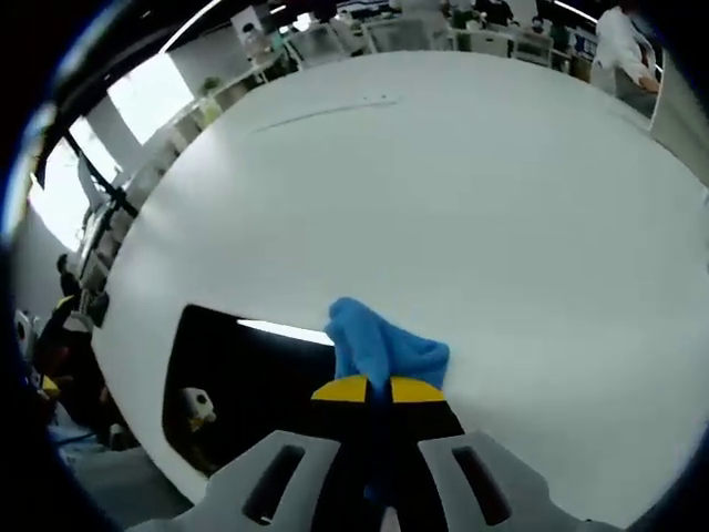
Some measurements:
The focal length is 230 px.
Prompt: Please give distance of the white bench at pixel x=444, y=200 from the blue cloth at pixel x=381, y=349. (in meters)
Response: About 0.141 m.

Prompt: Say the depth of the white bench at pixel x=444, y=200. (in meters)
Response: About 0.188 m.

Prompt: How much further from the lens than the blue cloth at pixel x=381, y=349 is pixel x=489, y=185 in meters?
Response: About 0.077 m.

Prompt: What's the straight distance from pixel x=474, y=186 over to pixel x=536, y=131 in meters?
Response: About 0.192 m.

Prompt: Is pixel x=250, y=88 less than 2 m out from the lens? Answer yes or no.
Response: No.

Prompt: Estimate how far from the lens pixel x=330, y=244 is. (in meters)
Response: About 0.189 m.

